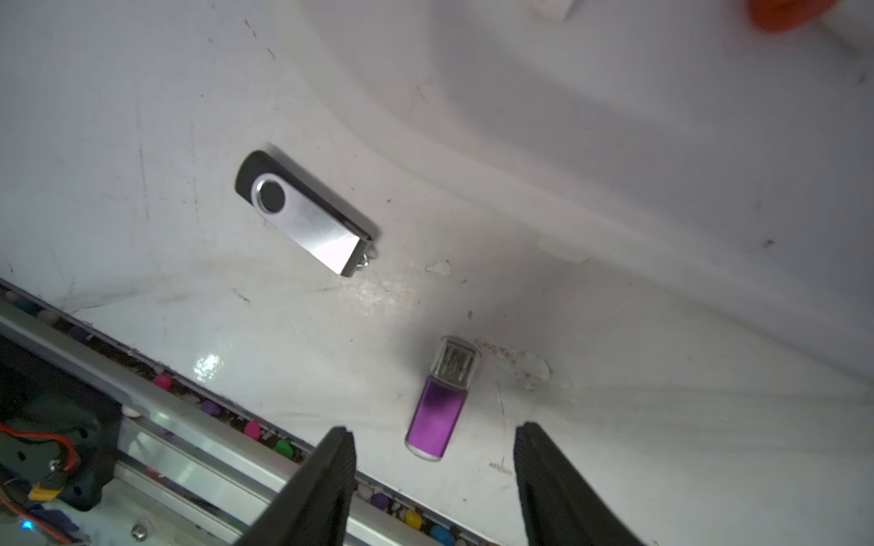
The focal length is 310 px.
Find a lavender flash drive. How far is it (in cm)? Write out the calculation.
Location: (447, 383)
Edges: (419, 456), (465, 341)
Size in the image = √((465 - 419)² + (456 - 341)²) = 124 px
Actual size ≈ 5.0 cm
Depth = focal length × actual size / size in the image = 310 × 5.0 / 124 = 12.5 cm
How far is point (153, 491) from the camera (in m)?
0.177
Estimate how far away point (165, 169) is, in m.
0.132
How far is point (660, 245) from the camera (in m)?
0.101
